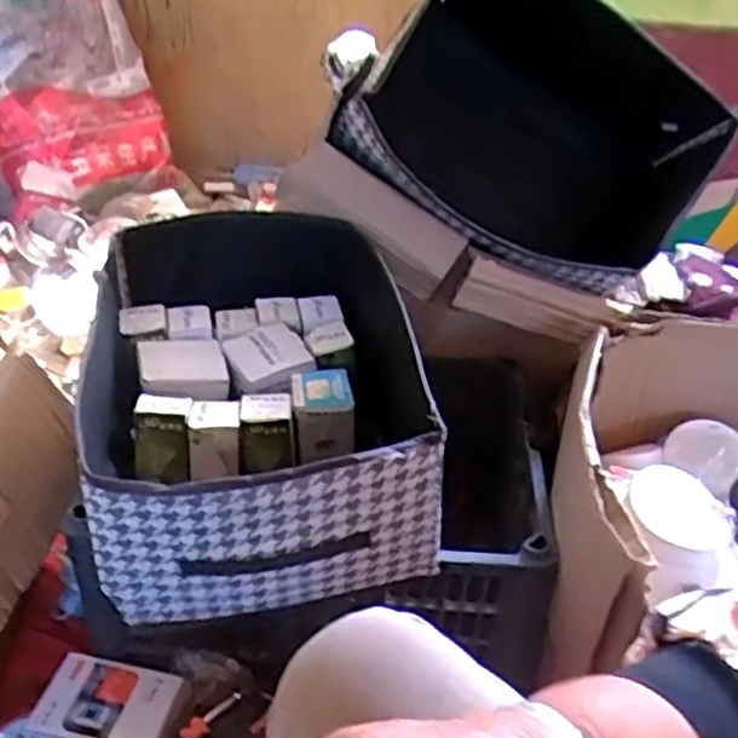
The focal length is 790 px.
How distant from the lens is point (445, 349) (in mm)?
1024

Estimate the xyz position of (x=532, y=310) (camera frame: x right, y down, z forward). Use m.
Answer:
(0.201, -0.072, 0.967)

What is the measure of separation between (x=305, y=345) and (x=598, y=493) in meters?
0.387

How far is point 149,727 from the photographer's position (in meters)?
0.839

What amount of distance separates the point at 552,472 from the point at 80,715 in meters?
0.565

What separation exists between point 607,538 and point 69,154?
1.577 meters

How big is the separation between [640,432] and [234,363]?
52.3 centimetres

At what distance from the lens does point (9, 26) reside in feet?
5.818

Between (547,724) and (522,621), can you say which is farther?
(522,621)

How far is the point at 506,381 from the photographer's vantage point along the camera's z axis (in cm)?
103.3

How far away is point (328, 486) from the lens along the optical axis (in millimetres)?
614

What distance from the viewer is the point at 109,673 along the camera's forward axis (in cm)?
86.0

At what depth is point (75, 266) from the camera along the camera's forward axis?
1428mm

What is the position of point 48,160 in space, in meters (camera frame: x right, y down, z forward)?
(-0.721, -0.470, 1.778)

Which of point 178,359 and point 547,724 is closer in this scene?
point 547,724

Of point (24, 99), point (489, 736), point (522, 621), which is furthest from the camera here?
point (24, 99)

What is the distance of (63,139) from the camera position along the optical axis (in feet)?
5.870

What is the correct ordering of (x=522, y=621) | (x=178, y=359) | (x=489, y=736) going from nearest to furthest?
(x=489, y=736), (x=522, y=621), (x=178, y=359)

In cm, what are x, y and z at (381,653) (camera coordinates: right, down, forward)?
(0.7, 15.7, 43.5)

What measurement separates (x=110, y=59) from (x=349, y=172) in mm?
1239

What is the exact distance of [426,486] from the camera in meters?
0.652

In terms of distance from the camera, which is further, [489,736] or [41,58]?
[41,58]

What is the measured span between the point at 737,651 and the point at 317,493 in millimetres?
367
